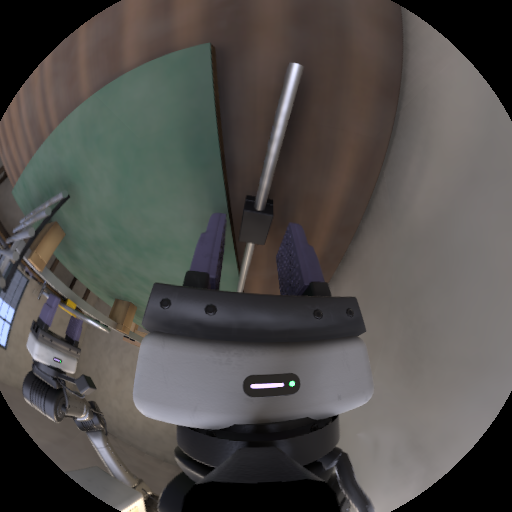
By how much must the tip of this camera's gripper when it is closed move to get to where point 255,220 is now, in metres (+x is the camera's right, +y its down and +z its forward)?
(0.001, -0.012, -0.006)

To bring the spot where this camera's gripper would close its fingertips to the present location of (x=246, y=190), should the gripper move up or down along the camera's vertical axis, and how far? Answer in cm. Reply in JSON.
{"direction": "up", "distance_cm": 3.7}

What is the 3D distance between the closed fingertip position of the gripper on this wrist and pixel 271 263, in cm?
7.5

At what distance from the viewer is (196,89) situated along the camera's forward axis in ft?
0.202

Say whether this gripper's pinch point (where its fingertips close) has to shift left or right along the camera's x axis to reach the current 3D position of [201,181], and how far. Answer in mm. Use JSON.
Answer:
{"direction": "left", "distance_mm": 37}

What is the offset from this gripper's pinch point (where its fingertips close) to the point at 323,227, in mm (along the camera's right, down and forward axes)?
(64, -13, 22)

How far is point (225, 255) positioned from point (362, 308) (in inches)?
5.67

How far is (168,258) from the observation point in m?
0.184

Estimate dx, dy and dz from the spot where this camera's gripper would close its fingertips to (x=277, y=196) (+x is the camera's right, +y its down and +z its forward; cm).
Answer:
(1.8, -3.3, 0.1)

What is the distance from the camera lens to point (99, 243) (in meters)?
0.169

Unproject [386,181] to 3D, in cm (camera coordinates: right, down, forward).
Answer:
(10.1, -5.8, 10.0)

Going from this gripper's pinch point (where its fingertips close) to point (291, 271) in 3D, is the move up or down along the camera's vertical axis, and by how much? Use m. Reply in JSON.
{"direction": "down", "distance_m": 0.024}

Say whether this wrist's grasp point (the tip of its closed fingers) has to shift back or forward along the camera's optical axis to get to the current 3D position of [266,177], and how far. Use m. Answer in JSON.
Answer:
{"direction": "back", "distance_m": 0.030}

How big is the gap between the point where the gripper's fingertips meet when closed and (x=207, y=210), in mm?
43

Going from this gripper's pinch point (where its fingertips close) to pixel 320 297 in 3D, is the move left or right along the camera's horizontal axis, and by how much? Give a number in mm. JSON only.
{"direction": "right", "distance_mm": 30}

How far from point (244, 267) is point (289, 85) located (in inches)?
6.12

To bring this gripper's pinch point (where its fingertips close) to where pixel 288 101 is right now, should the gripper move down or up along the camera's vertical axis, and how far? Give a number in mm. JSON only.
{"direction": "up", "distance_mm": 65}

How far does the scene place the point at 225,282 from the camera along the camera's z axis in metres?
0.215

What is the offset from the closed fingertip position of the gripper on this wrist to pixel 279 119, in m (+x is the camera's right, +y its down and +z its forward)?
(0.014, -0.059, -0.058)
